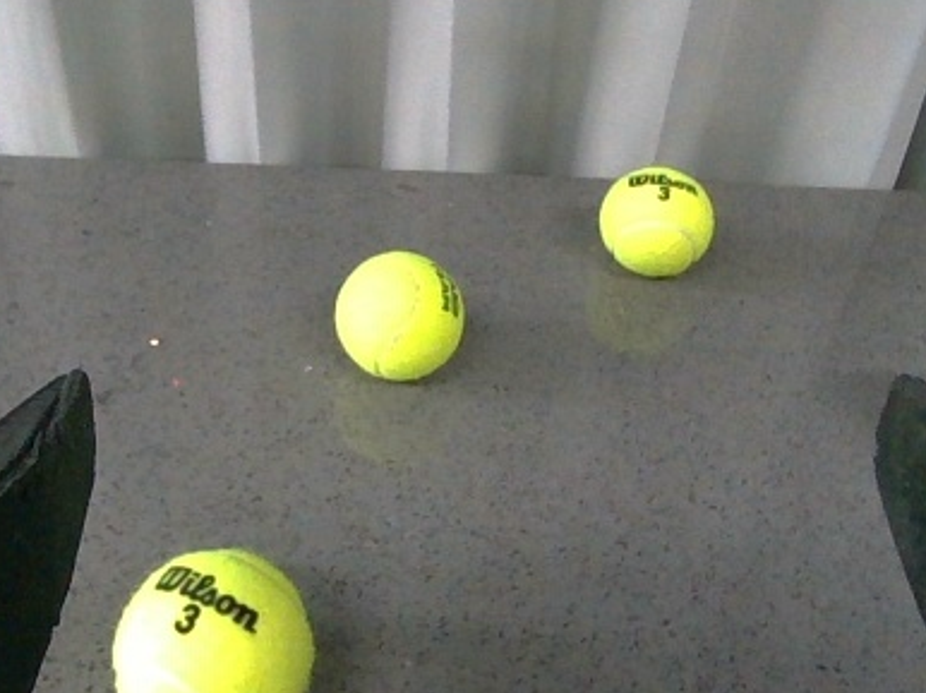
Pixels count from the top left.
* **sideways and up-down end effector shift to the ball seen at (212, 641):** 0.07 metres to the left and 0.20 metres down
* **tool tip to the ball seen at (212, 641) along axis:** 0.12 metres
